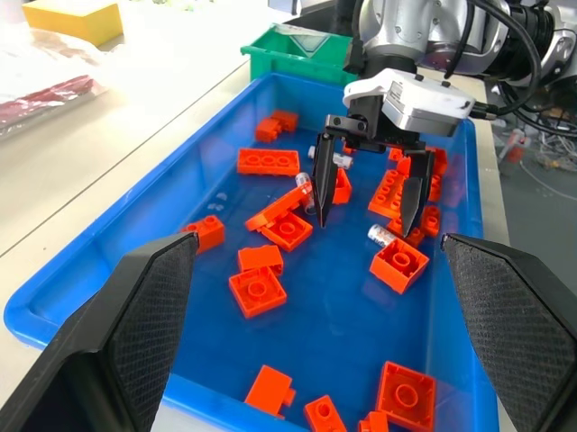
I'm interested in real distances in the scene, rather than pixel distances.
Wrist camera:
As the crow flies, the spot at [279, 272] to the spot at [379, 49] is 18.3 cm.
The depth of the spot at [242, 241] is 28.0 cm.
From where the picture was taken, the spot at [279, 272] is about 25.7 cm away.
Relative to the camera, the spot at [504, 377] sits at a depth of 7.4 cm.
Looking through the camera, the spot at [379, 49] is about 26.4 cm away.
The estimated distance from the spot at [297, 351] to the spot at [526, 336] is 16.8 cm.
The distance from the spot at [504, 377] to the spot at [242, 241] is 22.2 cm.
